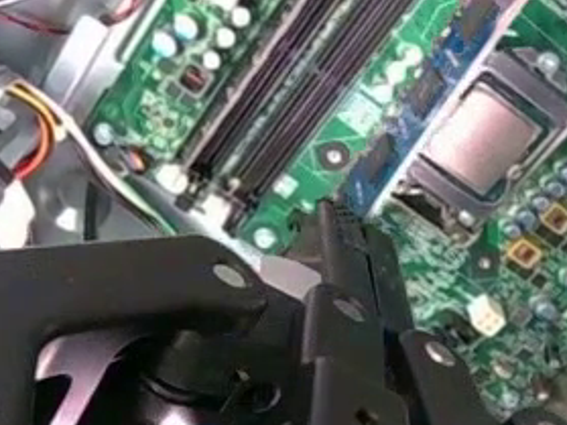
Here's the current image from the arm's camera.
How far would I have to move to get from the spot at pixel (x=391, y=218) to the spot at pixel (x=482, y=118) in a straight line in centimetres? Digits only.
5.2
Along the viewing direction, how far away is the spot at pixel (x=72, y=190) in centimetres? Digits only.
32.5
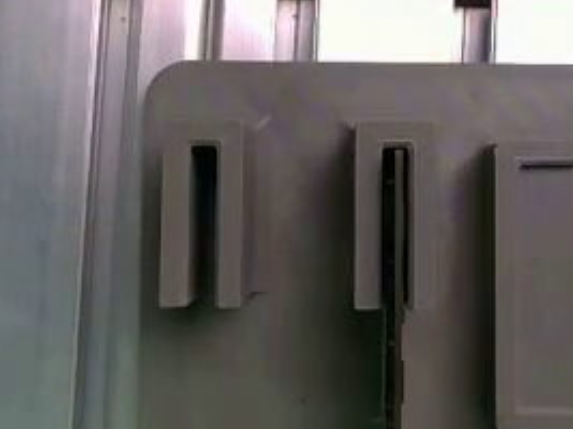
How far would I have to move to get from the spot at pixel (x=147, y=104) to the spot at pixel (x=415, y=337) in a straight line in centimetres? Digits only.
7.6
Along the viewing direction, how far away is the spot at pixel (x=415, y=337) in centimetres? Digits only.
18.3
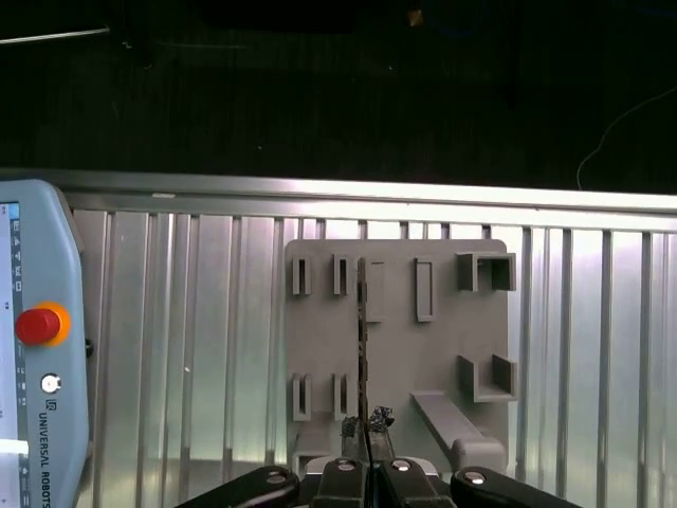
How far would I have to move to get from the spot at pixel (x=223, y=152) to the spot at pixel (x=143, y=24) in a straight line in centimetres? Digits only.
42.5
Along the viewing direction, how far away is the spot at pixel (x=69, y=143) in centimetres? Digits only.
114.5
